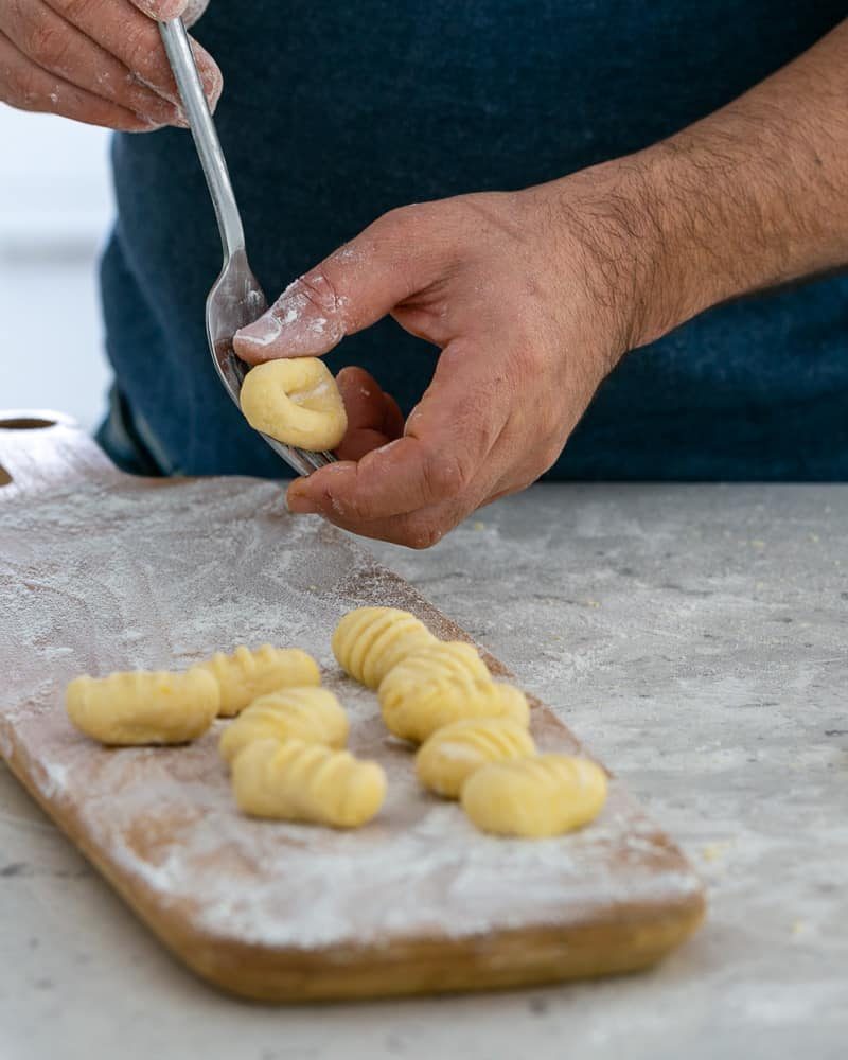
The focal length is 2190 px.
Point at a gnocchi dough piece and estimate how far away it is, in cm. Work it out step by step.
Location: (144, 706)
Edge pixels: (67, 709), (218, 703)
Size in pixels = sqrt((218 - 67)^2 + (709 - 703)^2) = 151 px
True size: about 3.6 cm
Depth = focal length * true size / size in pixels = 2190 * 3.6 / 151 = 52.2 cm
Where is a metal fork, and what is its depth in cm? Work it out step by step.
Location: (235, 272)
Edge pixels: (175, 18), (299, 473)
Size in pixels = sqrt((299 - 175)^2 + (473 - 18)^2) = 472 px
True size: about 13.5 cm
Depth = focal length * true size / size in pixels = 2190 * 13.5 / 472 = 62.6 cm
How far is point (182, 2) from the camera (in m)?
0.613
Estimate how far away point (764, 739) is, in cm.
55.9
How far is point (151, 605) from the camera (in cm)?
62.6
